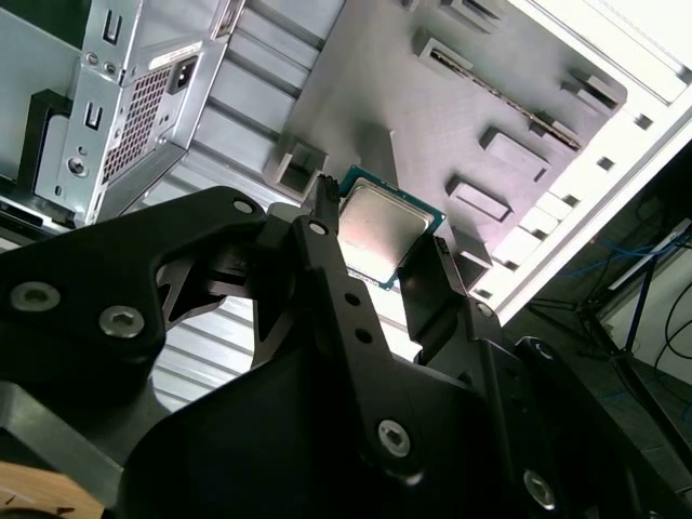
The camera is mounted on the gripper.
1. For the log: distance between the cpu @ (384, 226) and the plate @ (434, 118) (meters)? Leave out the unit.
0.215
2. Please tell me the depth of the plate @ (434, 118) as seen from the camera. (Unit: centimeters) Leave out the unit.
33.4
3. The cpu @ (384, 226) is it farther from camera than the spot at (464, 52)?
No
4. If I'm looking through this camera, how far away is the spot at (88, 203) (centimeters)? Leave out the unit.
19.8
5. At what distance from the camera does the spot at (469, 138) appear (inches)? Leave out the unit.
13.5
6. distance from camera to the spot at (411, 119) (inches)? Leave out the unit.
13.2
